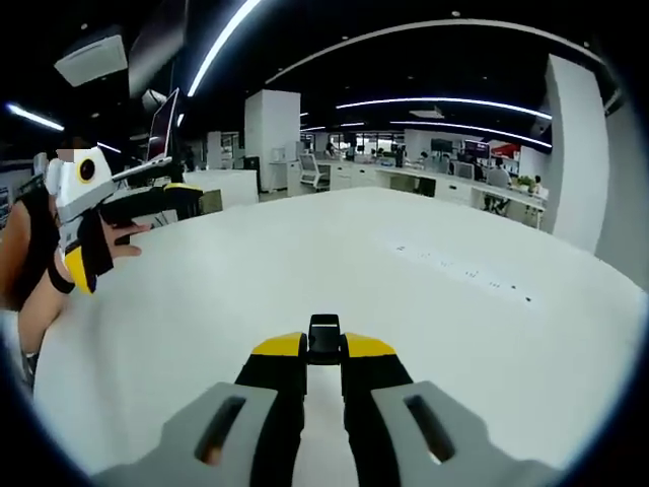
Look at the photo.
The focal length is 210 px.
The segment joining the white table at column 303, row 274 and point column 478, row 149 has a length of 550 centimeters.
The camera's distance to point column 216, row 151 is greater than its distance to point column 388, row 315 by 482 centimeters.
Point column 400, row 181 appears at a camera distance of 273 centimeters.
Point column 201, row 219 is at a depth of 51 centimeters.
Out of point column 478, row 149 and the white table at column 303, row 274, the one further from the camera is point column 478, row 149.
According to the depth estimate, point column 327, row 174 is 323 centimeters from the camera.
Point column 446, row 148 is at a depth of 406 centimeters.
